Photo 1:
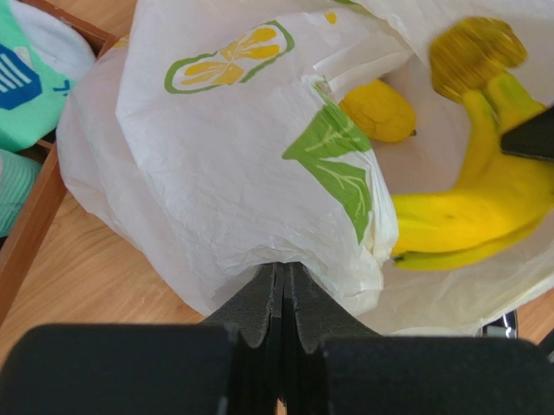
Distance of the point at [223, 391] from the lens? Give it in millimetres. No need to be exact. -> 32 mm
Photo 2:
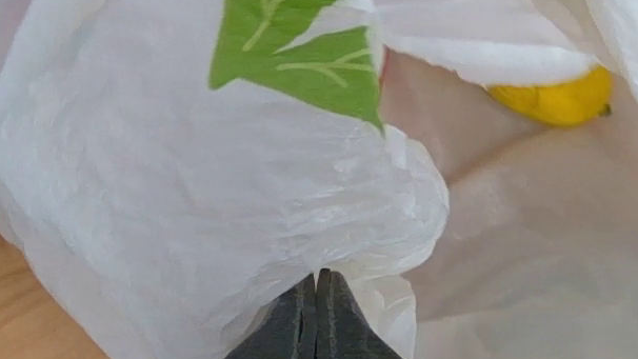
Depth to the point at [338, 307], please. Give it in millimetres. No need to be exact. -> 121 mm
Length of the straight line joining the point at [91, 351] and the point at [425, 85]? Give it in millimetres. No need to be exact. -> 197 mm
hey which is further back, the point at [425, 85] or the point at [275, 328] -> the point at [425, 85]
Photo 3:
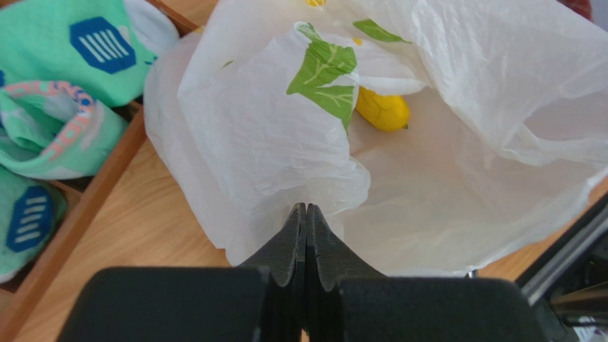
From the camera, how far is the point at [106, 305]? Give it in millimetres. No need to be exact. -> 32 mm
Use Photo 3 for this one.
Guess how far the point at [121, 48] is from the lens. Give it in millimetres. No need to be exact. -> 265 mm
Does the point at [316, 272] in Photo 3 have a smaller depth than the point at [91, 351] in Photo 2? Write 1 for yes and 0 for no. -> 1
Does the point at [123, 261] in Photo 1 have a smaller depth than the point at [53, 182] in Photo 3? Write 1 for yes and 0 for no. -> 0
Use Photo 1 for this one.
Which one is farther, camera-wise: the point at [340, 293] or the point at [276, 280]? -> the point at [340, 293]
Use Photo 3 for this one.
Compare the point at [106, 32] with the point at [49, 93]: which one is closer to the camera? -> the point at [49, 93]
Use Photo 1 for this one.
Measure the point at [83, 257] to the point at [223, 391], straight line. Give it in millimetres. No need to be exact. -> 310 mm
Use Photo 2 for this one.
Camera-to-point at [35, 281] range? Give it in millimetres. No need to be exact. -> 301 mm
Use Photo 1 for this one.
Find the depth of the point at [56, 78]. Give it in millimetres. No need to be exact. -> 277 mm
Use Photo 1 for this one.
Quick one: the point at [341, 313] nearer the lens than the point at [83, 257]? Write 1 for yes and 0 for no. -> 1
